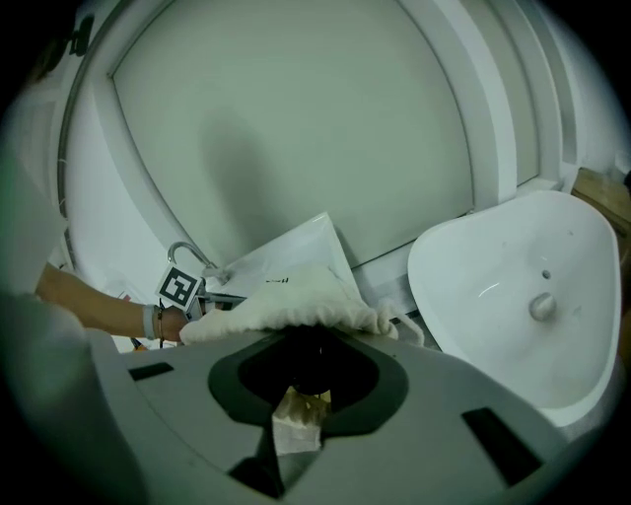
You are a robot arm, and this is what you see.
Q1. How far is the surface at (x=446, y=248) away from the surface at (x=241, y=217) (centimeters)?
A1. 87.3 cm.

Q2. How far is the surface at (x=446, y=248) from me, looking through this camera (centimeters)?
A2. 45.3 cm.

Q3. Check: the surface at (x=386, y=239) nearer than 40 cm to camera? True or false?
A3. False.

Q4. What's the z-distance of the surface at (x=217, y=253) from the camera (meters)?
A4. 0.750 m.

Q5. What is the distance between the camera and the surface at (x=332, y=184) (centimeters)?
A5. 58.0 cm.

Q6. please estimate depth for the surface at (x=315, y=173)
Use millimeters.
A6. 558 mm.

